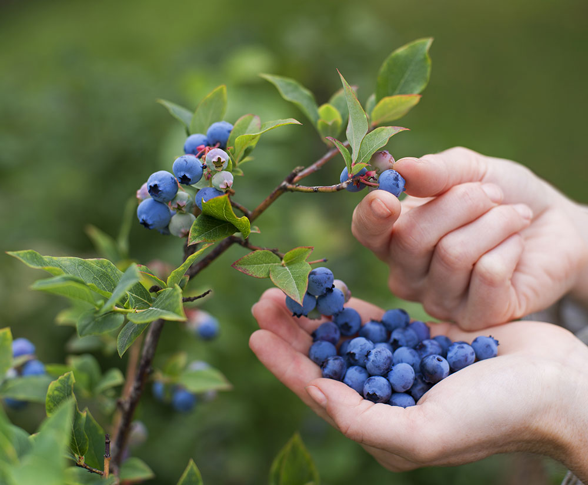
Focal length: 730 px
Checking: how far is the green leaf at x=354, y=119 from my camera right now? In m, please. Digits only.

0.329

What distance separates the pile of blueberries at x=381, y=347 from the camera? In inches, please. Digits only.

14.9

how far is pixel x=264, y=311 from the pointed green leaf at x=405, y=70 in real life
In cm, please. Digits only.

15.2

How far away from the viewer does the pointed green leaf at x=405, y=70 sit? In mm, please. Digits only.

399

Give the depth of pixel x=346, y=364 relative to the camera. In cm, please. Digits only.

38.5

